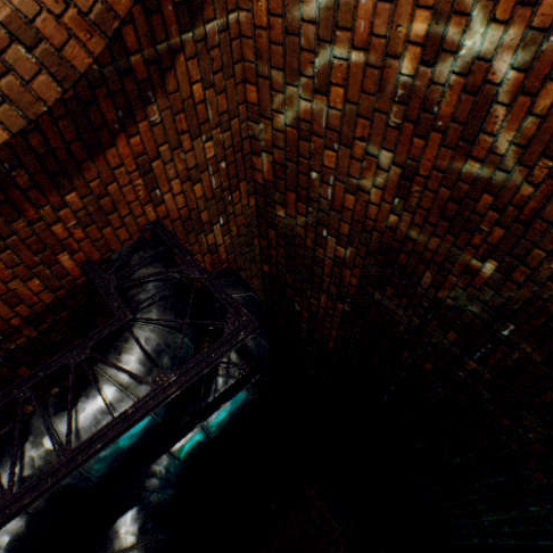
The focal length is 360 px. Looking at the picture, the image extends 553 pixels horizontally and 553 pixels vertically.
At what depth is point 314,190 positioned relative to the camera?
3.08 meters

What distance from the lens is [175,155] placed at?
8.81ft

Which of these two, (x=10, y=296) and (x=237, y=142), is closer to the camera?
(x=10, y=296)

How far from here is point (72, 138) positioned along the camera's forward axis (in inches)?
82.3

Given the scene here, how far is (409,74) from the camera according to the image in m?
2.03

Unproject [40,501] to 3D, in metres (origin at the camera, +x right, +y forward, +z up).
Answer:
(-1.35, 1.96, -1.28)

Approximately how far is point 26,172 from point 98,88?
2.15ft

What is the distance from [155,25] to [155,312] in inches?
70.3

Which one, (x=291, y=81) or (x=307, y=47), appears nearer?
(x=307, y=47)

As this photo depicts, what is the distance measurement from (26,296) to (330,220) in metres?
2.49

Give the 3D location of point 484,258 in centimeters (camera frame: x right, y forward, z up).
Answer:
(129, 244, 11)

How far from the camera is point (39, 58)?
1649 mm

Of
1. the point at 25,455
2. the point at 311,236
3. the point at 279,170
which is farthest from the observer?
the point at 311,236

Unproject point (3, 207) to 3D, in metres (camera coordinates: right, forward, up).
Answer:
(-1.66, 2.05, 0.42)

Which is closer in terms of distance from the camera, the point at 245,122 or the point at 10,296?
the point at 10,296

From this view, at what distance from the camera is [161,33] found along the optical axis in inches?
82.4

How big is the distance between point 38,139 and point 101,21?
734 millimetres

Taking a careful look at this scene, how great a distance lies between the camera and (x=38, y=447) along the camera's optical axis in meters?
2.00

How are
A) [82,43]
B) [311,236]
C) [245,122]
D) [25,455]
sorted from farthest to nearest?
[311,236] > [245,122] > [25,455] > [82,43]

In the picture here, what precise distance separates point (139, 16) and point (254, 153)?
140cm

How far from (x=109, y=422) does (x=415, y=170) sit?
2381mm

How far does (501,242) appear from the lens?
7.49ft

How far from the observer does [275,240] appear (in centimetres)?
396
